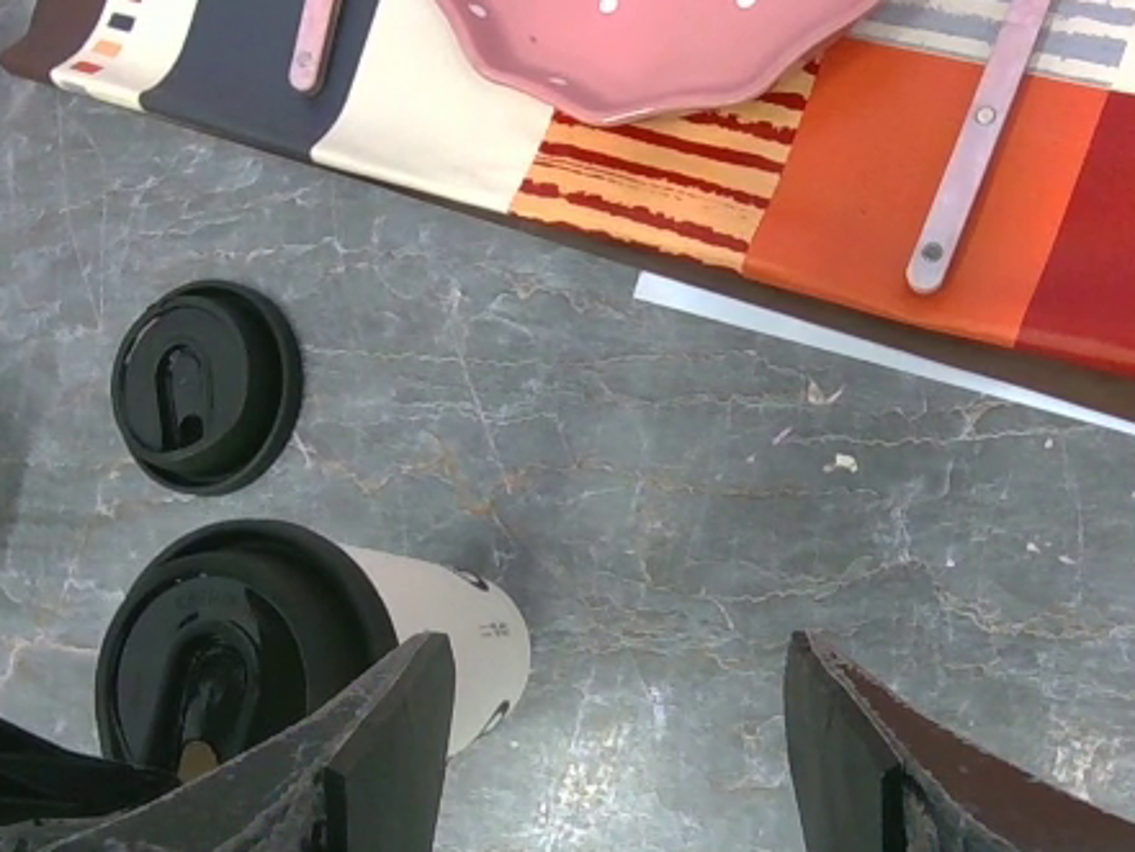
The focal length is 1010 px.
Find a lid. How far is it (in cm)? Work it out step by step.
Position in the image: (209, 371)
Edges: (207, 281), (207, 492)
Size in the image = 492 - 281 = 211 px
Real size: about 8.7 cm
Depth = focal length * real size / size in the image = 1010 * 8.7 / 211 = 41.6 cm
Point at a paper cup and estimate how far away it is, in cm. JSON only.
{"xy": [425, 598], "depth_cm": 29.0}
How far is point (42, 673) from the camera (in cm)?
44.5
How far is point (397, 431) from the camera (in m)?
0.391
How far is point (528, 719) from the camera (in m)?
0.368
